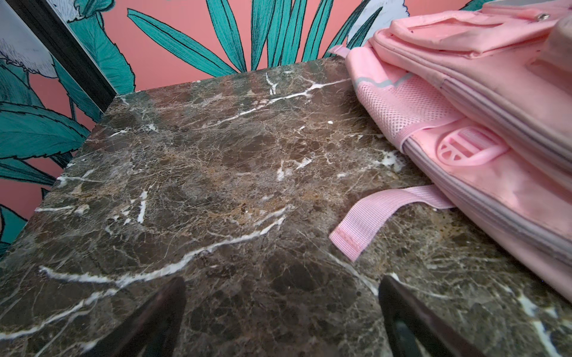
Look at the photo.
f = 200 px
Query: Fingertips: closer than 5 centimetres to the pink strap near [352, 236]? (Y/N)
Result: N
Query: is the bag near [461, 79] on the gripper's right side
(Y/N)
Result: Y
Query: Determine the vertical component, in the gripper camera image, of the bag's offset from the gripper's pointing line. In cm, please.
Result: 7.7 centimetres up
Query: fingertips to the bag, forward component along the gripper's axis only (cm)?
Result: roughly 12.2 centimetres
